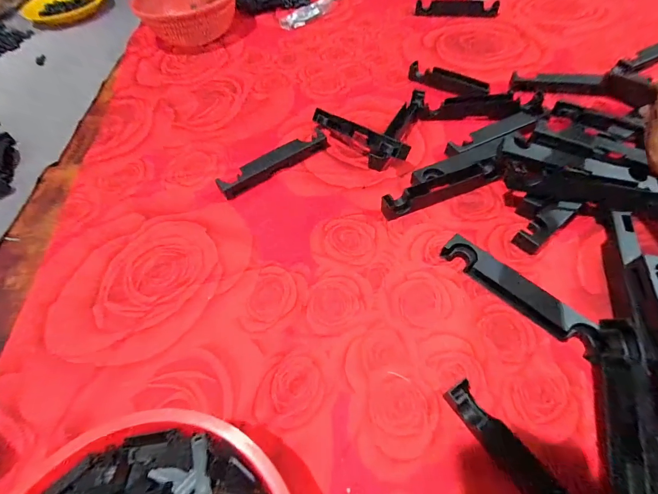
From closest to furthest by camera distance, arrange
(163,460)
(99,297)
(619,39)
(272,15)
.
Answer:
(163,460)
(99,297)
(619,39)
(272,15)

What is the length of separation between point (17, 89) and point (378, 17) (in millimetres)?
1052

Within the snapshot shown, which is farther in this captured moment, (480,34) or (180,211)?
(480,34)

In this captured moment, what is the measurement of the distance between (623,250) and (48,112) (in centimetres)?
143.6

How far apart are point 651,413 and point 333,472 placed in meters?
0.292

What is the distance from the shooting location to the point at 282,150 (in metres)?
0.527

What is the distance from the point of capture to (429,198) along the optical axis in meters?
0.468

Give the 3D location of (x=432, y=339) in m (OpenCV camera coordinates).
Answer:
(0.118, 0.105, 0.356)

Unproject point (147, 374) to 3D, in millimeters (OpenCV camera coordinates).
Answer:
(-204, 142, 351)

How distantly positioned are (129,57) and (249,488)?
98.0 centimetres

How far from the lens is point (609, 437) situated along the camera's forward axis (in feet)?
0.923

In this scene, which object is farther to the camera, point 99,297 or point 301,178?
point 301,178

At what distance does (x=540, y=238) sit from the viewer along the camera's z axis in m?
0.414

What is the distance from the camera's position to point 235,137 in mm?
570

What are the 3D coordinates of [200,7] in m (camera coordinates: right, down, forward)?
(-0.335, -0.623, 0.815)

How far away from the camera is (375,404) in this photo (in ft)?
1.025

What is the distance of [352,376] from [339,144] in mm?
379

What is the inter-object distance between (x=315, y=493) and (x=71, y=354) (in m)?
0.311

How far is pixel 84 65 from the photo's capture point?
1.048m

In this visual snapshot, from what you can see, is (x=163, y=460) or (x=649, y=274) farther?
(x=649, y=274)

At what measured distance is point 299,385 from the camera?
0.326 m

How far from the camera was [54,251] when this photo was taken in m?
0.431

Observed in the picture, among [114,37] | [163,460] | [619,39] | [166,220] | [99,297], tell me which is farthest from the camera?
[114,37]
